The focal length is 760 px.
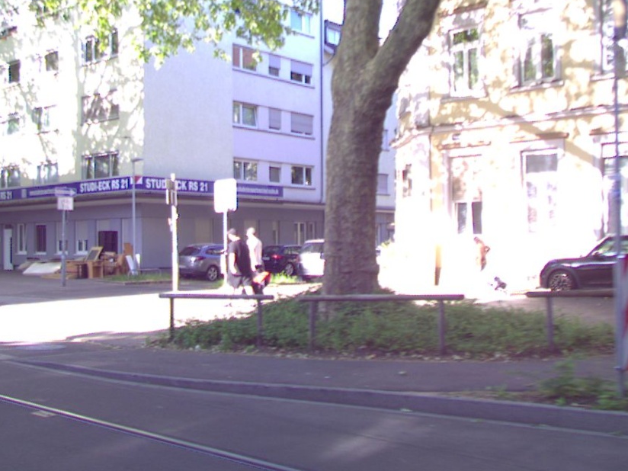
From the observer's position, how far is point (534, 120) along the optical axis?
21.4 m

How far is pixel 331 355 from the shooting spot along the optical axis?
1000 centimetres

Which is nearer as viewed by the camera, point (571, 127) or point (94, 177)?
point (571, 127)

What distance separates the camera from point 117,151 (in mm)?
34194

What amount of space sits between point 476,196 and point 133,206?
1380 centimetres

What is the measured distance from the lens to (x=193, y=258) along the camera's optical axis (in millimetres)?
31143

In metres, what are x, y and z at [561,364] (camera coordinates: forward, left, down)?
(8.99, -2.86, 1.46)

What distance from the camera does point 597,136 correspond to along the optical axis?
807 inches

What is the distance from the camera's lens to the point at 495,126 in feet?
73.0

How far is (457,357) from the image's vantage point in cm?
948

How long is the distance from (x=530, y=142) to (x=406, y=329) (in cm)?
1298

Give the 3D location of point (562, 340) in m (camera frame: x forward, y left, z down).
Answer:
(9.95, -3.19, 1.31)

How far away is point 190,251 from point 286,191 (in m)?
10.2

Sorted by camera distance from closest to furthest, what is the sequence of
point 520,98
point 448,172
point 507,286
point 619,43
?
point 619,43 < point 507,286 < point 520,98 < point 448,172

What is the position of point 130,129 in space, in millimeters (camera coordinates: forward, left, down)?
(33607, 8203, -4585)

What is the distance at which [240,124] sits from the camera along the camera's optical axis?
38007mm

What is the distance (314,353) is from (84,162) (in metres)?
28.7

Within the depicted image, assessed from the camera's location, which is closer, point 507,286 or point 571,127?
point 507,286

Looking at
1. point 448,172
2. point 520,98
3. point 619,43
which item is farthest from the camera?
point 448,172

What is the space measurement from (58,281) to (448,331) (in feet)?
80.1

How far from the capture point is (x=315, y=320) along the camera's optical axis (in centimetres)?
1136

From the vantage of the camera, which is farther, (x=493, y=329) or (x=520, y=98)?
(x=520, y=98)

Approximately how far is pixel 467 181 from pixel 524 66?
3598 millimetres
